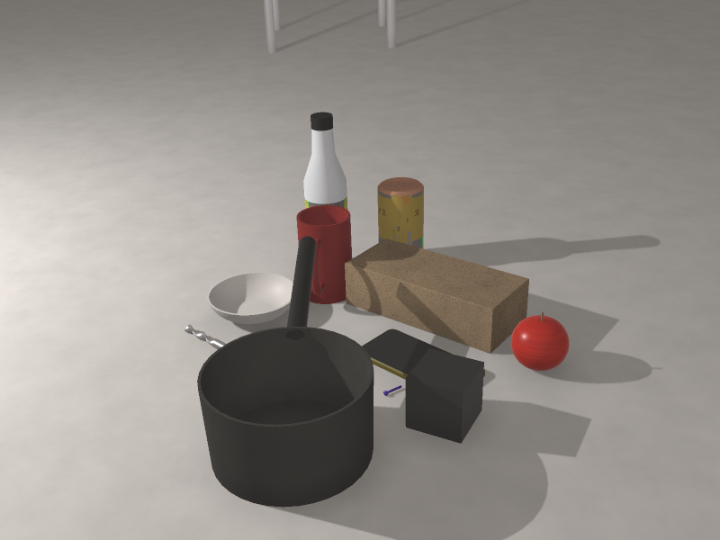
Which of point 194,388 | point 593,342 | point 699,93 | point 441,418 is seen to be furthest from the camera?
point 699,93

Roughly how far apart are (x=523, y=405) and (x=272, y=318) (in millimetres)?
338

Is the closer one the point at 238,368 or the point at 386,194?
the point at 238,368

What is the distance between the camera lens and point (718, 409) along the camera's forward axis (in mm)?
861

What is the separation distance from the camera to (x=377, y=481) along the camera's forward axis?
2.546ft

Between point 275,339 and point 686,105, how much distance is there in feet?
4.636

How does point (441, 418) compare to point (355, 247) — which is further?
point (355, 247)

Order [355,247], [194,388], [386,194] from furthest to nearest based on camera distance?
[355,247] → [386,194] → [194,388]

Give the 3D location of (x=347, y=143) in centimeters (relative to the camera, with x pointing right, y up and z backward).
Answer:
(-2.6, 26.8, -170.8)

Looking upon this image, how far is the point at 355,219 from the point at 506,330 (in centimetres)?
43.4

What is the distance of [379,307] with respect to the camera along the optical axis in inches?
41.49

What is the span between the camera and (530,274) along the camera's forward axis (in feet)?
3.770

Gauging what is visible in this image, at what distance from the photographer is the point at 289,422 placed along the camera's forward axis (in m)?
0.856

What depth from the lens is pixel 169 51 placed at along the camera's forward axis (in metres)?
2.610

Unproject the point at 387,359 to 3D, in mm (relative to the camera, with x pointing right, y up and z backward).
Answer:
(32, -106, -951)

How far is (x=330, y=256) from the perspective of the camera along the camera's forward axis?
106.0 centimetres

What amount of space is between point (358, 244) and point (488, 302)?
34.8 centimetres

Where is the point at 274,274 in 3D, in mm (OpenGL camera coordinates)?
(-118, -7, -1106)

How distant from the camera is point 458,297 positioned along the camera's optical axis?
0.970 meters

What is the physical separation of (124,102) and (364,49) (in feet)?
2.740

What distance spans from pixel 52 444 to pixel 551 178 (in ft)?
3.273

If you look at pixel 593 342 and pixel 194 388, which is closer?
pixel 194 388

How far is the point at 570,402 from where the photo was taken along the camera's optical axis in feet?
2.884
